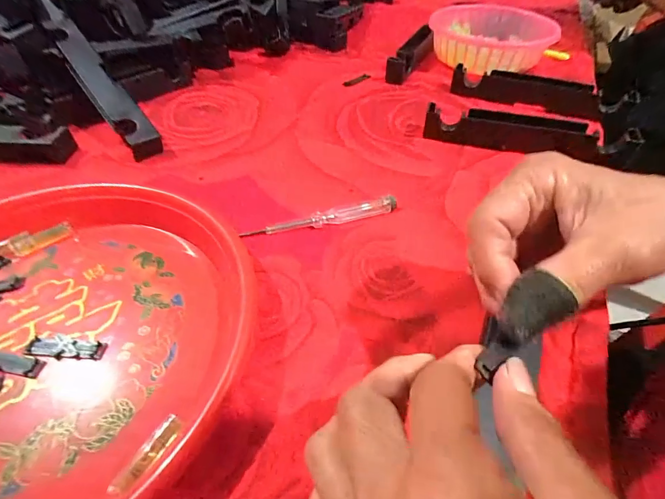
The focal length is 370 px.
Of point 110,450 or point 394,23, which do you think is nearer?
point 110,450

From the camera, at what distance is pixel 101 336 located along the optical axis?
228 millimetres

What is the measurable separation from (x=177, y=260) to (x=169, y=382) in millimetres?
95

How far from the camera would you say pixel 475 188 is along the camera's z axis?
32.9 centimetres

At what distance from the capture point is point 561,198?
17.3 centimetres

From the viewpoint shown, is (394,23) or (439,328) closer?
(439,328)

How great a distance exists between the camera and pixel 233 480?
0.177 metres

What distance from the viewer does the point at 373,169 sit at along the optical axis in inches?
14.00

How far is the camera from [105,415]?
7.82 inches

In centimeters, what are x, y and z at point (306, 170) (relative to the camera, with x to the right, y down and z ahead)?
(-2.5, -7.7, 35.9)

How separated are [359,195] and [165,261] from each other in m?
0.172

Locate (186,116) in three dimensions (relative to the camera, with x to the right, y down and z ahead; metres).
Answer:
(-0.167, -0.152, 0.424)

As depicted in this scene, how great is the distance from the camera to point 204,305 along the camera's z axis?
24.6cm

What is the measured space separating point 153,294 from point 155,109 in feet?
0.899

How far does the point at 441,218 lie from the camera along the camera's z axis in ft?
1.005

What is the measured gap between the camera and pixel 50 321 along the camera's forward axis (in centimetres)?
23.7

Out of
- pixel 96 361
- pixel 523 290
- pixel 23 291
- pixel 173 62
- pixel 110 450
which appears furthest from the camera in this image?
pixel 173 62

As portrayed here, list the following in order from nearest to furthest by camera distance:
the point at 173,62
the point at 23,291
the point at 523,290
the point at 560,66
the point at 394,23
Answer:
the point at 523,290
the point at 23,291
the point at 173,62
the point at 560,66
the point at 394,23

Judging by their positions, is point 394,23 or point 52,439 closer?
point 52,439

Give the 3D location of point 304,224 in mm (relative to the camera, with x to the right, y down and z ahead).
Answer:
(-23, -21, 303)

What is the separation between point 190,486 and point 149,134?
0.305m

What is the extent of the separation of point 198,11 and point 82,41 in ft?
0.497

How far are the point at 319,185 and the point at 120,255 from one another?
0.568 feet
